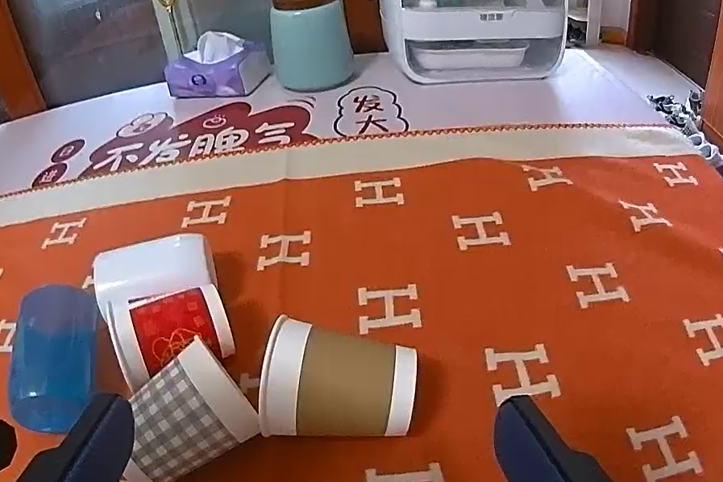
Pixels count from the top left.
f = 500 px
Query: Pulled directly away from the camera, would the brown-sleeved white paper cup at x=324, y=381 lead the way ahead of the teal canister?
Result: No
Query: Suppose the image is a map with north at the top. Is the brown-sleeved white paper cup north of the teal canister?
Result: No
Query: With scissors working down from the picture's top, which of the brown-sleeved white paper cup or the teal canister do they reach first?
Result: The teal canister
